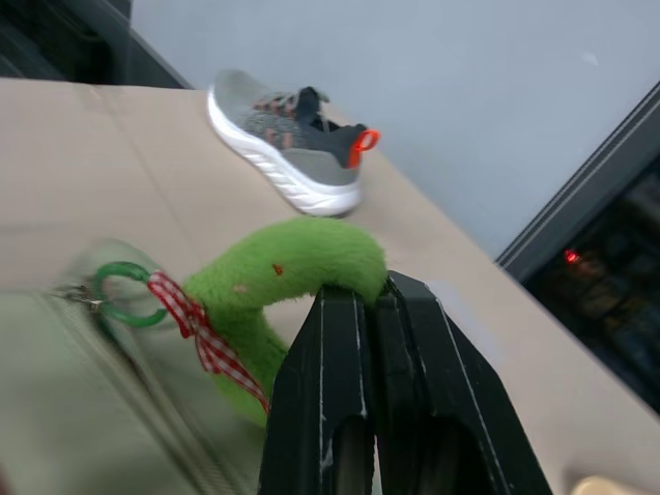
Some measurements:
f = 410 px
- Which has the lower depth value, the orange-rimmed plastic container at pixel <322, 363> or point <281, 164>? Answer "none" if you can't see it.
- none
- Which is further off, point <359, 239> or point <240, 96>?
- That would be point <240, 96>.
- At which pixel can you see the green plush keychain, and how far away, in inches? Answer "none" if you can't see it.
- <283, 273>, 3.6 inches
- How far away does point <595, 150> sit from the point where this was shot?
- Somewhere near 27.2 inches.
